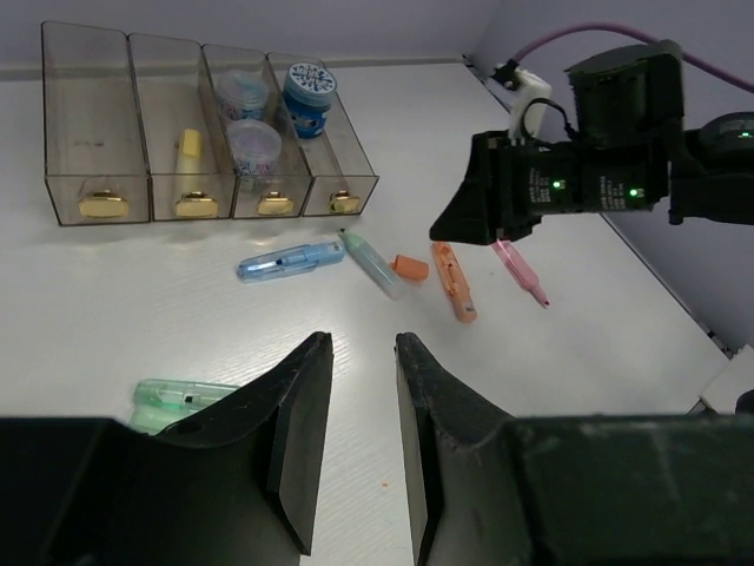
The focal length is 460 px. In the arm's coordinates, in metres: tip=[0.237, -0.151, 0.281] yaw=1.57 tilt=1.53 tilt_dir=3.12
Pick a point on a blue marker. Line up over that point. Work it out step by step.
Blue marker: pixel (297, 260)
Spot straight below the gripper: (253, 508)
Gap right in the picture ≈ 0.008 m
Gap up in the picture ≈ 0.241 m
Picture right, in the arm's axes = (cos(yaw), sin(yaw)) = (cos(1.57), sin(1.57)) = (0.001, 1.000)
Picture up, in the arm's axes = (-sin(yaw), cos(yaw)) = (-1.000, 0.001)
Move = gap right * picture right + gap up * picture up = 0.008 * (0.001, 1.000) + 0.241 * (-1.000, 0.001) = (-0.241, 0.008) m
New position = tip + move = (0.237, -0.151) + (-0.241, 0.008) = (-0.004, -0.143) m
Length of the move = sqrt((-0.241)^2 + 0.008^2) = 0.241 m
Lined up before the move (within 0.02 m)? 0.241 >= 0.02, so no
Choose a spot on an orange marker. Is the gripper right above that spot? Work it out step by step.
Orange marker: pixel (451, 276)
Spot straight below the gripper: (253, 508)
Gap right in the picture ≈ 0.192 m
Gap up in the picture ≈ 0.267 m
Picture right, in the arm's axes = (cos(yaw), sin(yaw)) = (cos(1.57), sin(1.57)) = (0.001, 1.000)
Picture up, in the arm's axes = (-sin(yaw), cos(yaw)) = (-1.000, 0.001)
Move = gap right * picture right + gap up * picture up = 0.192 * (0.001, 1.000) + 0.267 * (-1.000, 0.001) = (-0.267, 0.192) m
New position = tip + move = (0.237, -0.151) + (-0.267, 0.192) = (-0.030, 0.041) m
Length of the move = sqrt((-0.267)^2 + 0.192^2) = 0.329 m
Lined up (within 0.02 m)? 0.329 >= 0.02, so no
